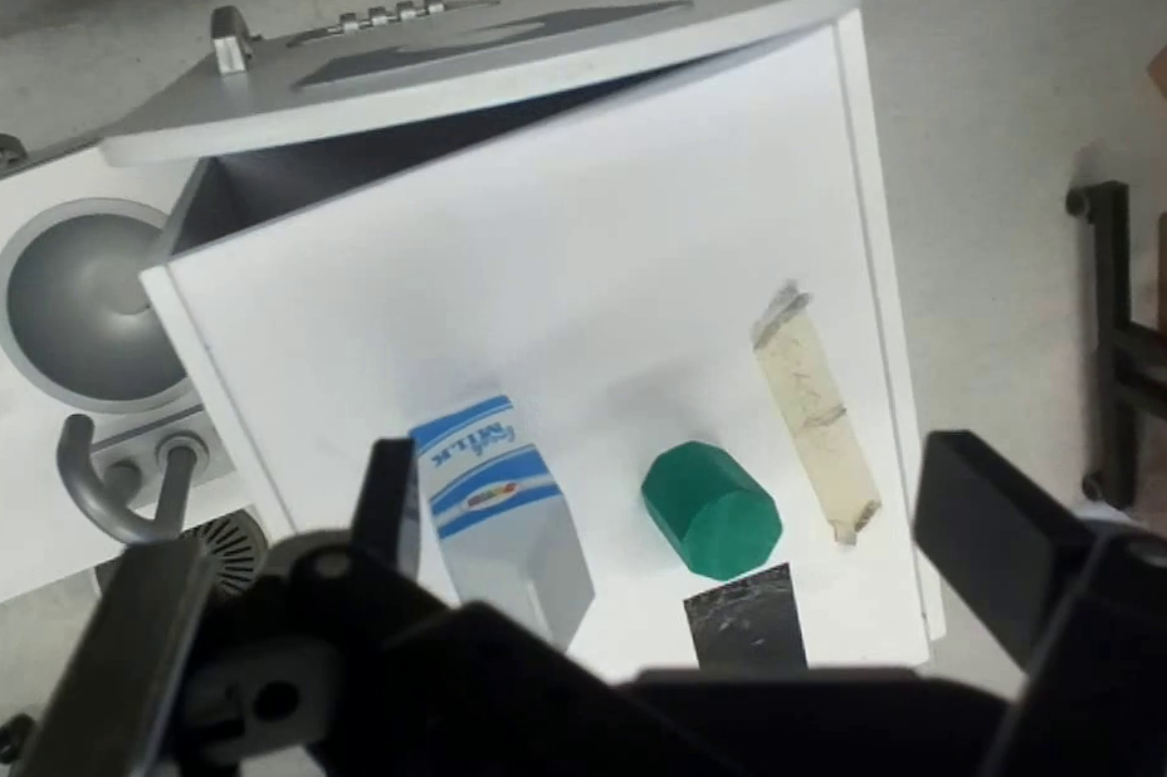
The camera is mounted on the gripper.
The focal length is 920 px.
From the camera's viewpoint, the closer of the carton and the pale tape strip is the carton.
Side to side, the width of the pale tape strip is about 26 mm.
